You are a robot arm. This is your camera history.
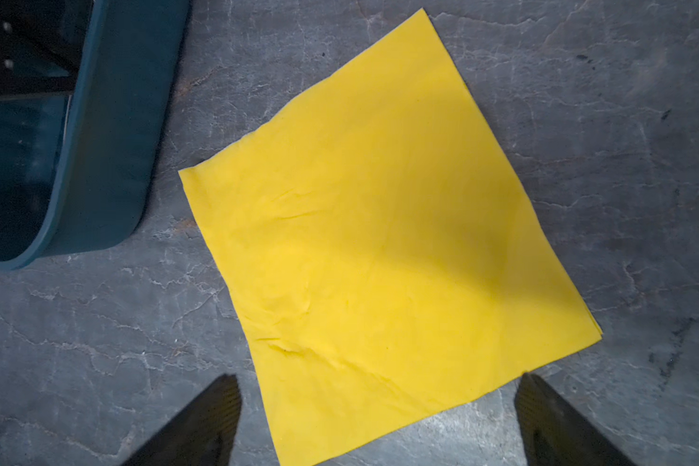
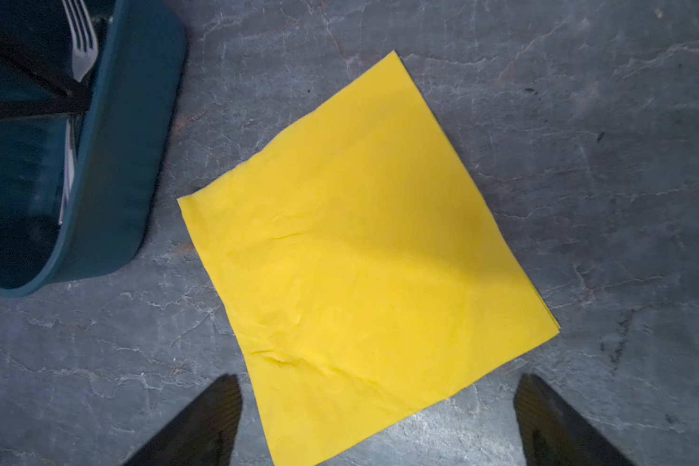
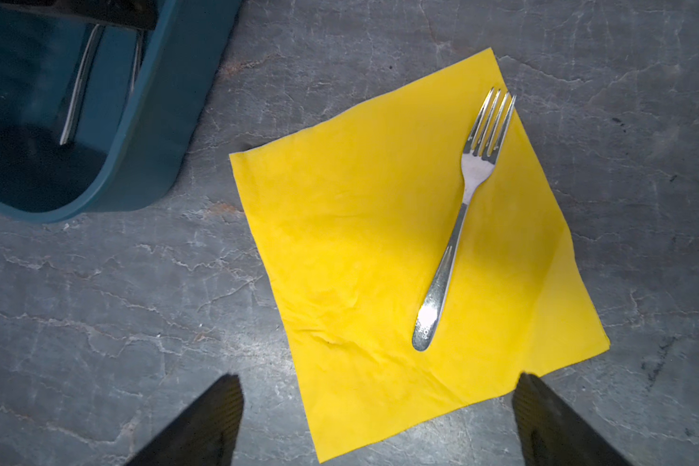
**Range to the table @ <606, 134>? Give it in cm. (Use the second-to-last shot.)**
~18.6 centimetres

